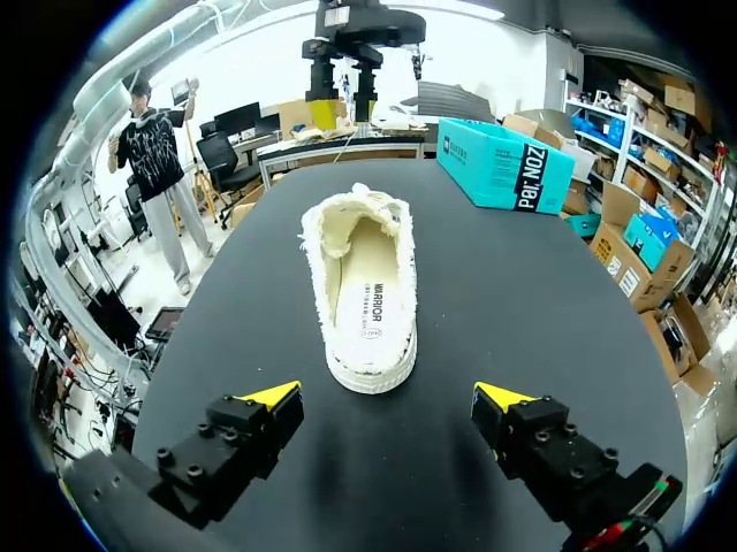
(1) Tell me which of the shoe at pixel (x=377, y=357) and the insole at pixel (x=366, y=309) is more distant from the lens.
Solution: insole
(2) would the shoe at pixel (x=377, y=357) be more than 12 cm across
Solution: No.
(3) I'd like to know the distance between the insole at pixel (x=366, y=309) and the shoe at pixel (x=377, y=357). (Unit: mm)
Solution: 63
